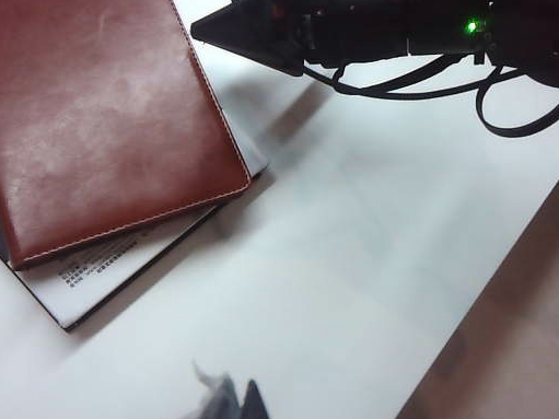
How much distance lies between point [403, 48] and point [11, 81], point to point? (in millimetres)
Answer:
roughly 243 millimetres
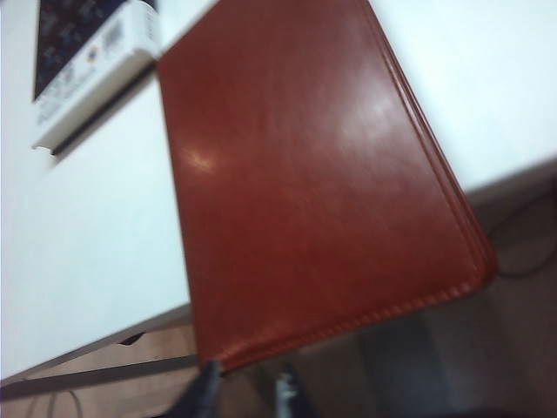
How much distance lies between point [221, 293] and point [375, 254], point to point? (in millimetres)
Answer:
roughly 86 millimetres
